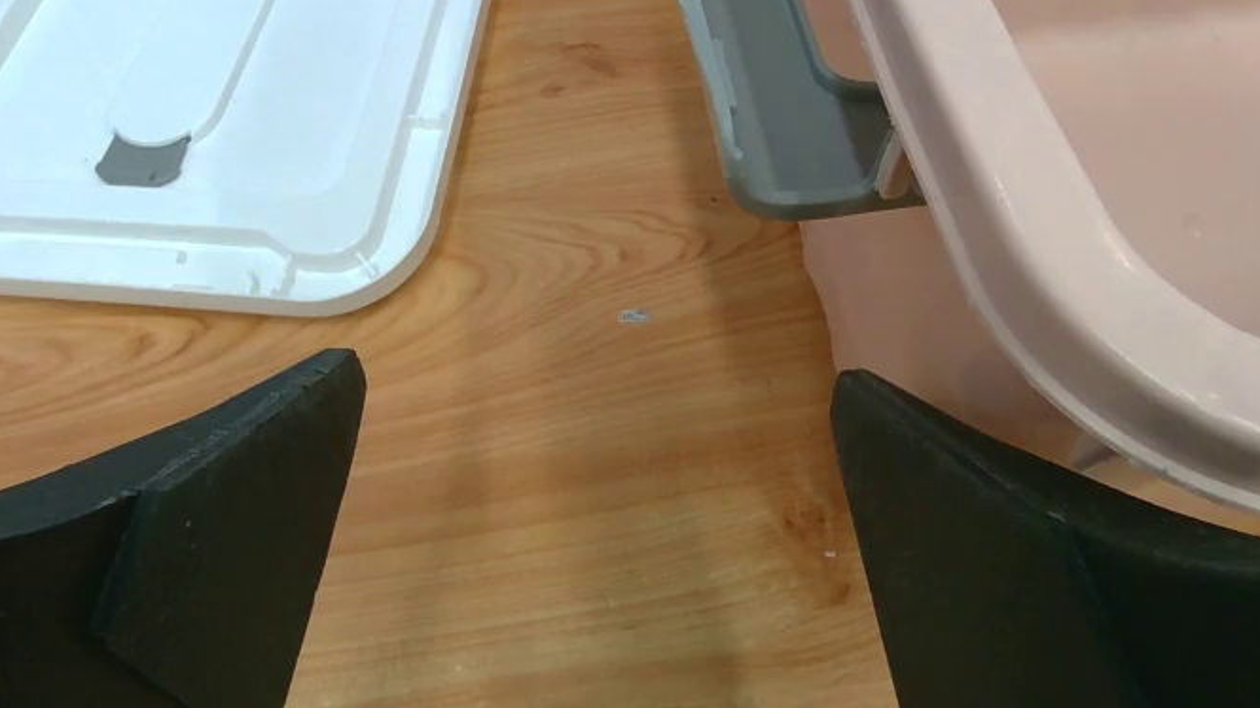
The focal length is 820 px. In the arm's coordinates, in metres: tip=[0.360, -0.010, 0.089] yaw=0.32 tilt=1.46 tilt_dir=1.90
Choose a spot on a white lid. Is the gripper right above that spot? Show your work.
White lid: pixel (141, 112)
Spot straight below the gripper: (617, 512)
Gap right in the image ≈ -0.170 m
Gap up in the image ≈ 0.139 m
Image right, in the arm's axes = (cos(yaw), sin(yaw)) = (cos(0.32), sin(0.32)) = (0.949, 0.315)
Image up, in the arm's axes = (-sin(yaw), cos(yaw)) = (-0.315, 0.949)
Move = gap right × image right + gap up × image up = -0.170 × (0.949, 0.315) + 0.139 × (-0.315, 0.949) = (-0.205, 0.078) m
Target = tip + move = (0.360, -0.010) + (-0.205, 0.078) = (0.155, 0.068) m
Length of the move = √((-0.205)² + 0.078²) = 0.219 m
Lined up (within 0.02 m)? 0.219 ≥ 0.02, so no
